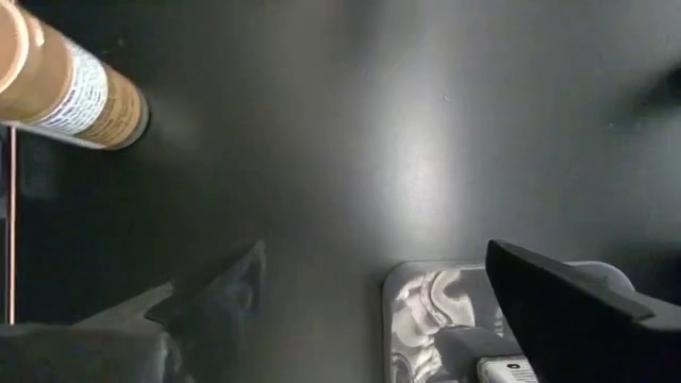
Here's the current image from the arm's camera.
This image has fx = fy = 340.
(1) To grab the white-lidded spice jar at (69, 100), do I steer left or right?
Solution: Left.
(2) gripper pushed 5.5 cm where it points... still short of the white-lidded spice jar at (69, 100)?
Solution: Yes.
